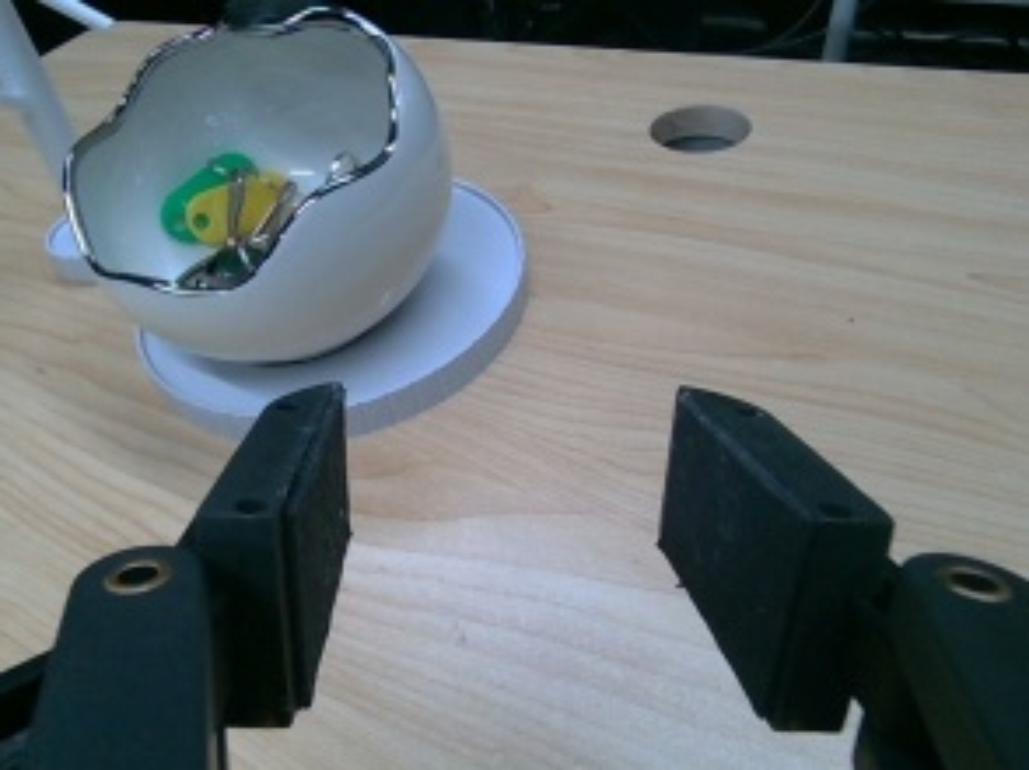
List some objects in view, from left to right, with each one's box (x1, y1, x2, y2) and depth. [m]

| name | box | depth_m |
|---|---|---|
| white ceramic bowl | [63, 7, 452, 364] | 0.312 |
| white round tray | [136, 182, 525, 438] | 0.299 |
| green key tag | [161, 150, 256, 245] | 0.317 |
| yellow key tag | [186, 172, 287, 248] | 0.321 |

